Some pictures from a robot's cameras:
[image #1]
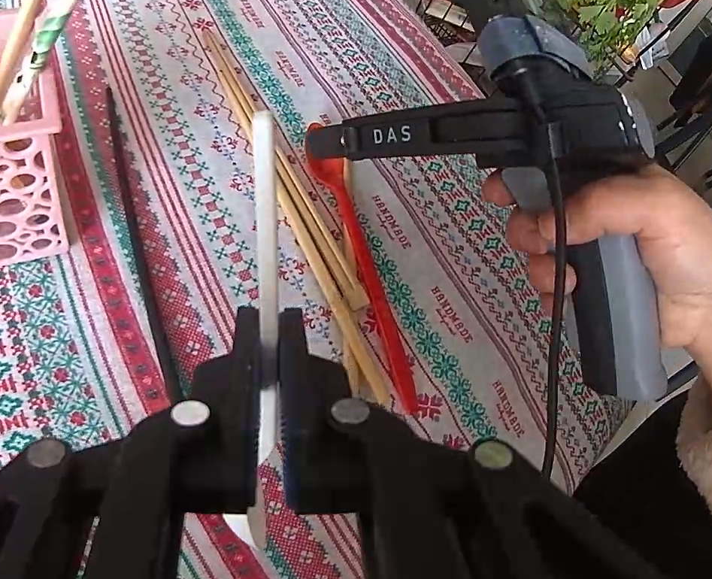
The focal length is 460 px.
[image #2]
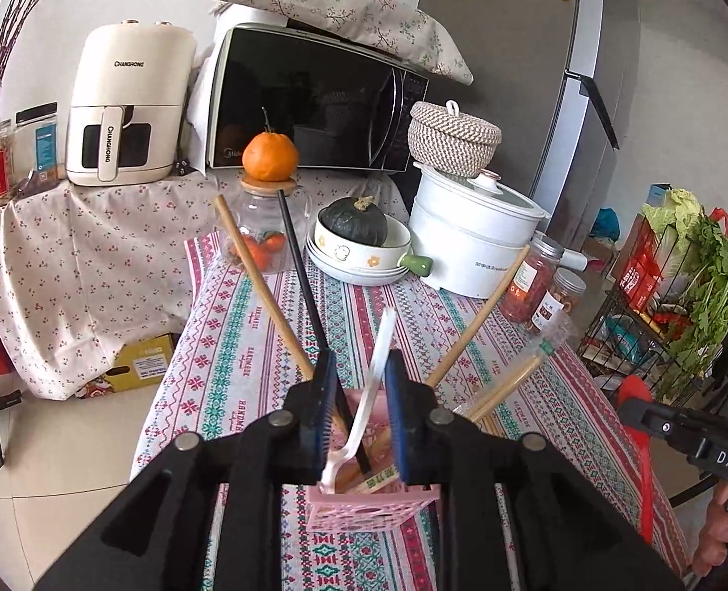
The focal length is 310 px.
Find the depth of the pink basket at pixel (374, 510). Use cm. 14.8 cm
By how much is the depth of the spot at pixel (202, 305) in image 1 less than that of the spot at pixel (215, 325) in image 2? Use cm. 9.9 cm
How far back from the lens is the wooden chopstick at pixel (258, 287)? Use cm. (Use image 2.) 13.5 cm
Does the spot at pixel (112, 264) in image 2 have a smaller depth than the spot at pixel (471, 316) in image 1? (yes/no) no
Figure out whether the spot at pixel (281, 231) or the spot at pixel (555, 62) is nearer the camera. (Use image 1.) the spot at pixel (555, 62)
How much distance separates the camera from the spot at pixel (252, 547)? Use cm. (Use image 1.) 18.1 cm
